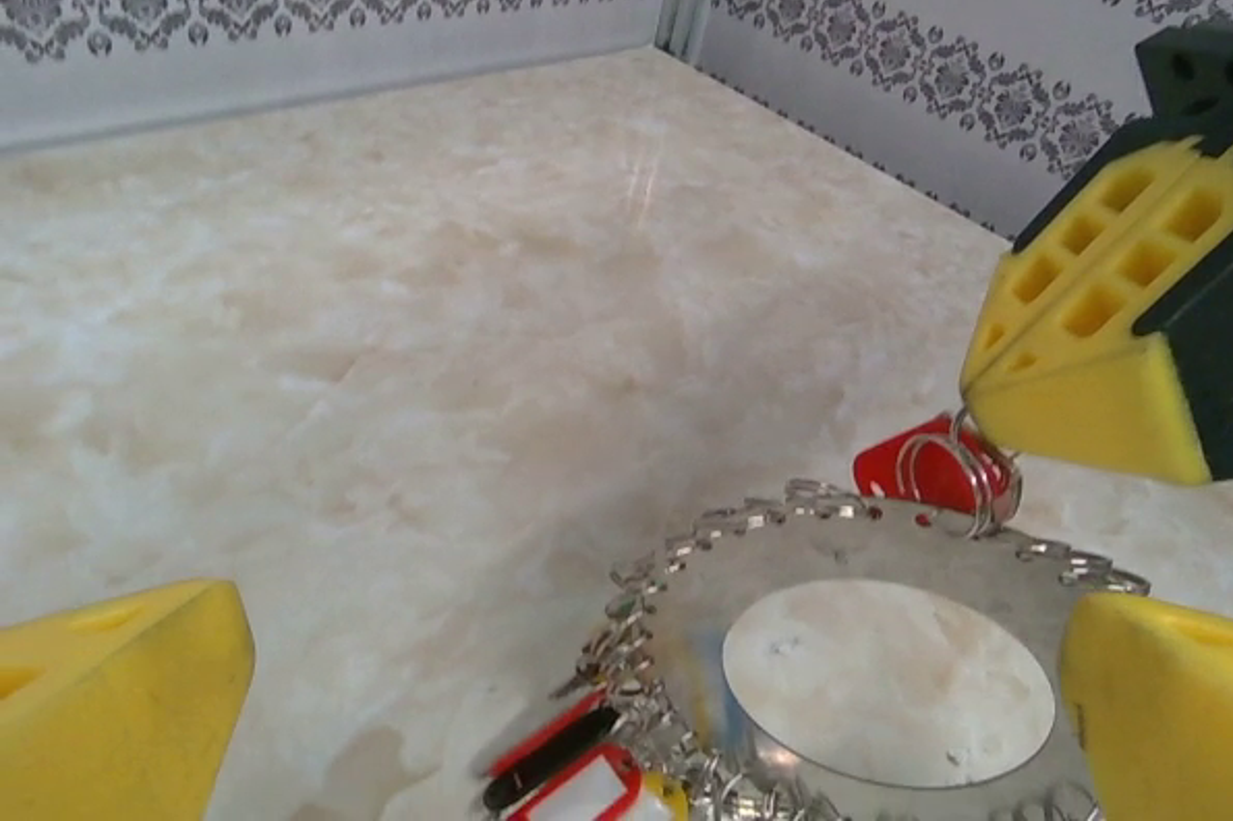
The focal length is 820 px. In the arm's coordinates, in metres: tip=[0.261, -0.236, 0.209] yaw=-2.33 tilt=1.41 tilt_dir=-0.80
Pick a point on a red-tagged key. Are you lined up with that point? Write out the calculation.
Red-tagged key: at (900, 459)
Going straight down, the gripper lands: below the image
Gap right in the image ≈ 0.066 m
Gap up in the image ≈ 0.079 m
Image right, in the arm's axes = (cos(yaw), sin(yaw)) = (cos(-2.33), sin(-2.33)) = (-0.688, -0.725)
Image up, in the arm's axes = (-sin(yaw), cos(yaw)) = (0.725, -0.688)
Move = gap right * image right + gap up * image up = 0.066 * (-0.688, -0.725) + 0.079 * (0.725, -0.688) = (0.012, -0.102) m
Goal = tip + move = (0.261, -0.236) + (0.012, -0.102) = (0.273, -0.338) m
Length of the move = sqrt(0.012^2 + (-0.102)^2) = 0.103 m
Lined up (within 0.02 m)? 0.103 >= 0.02, so no
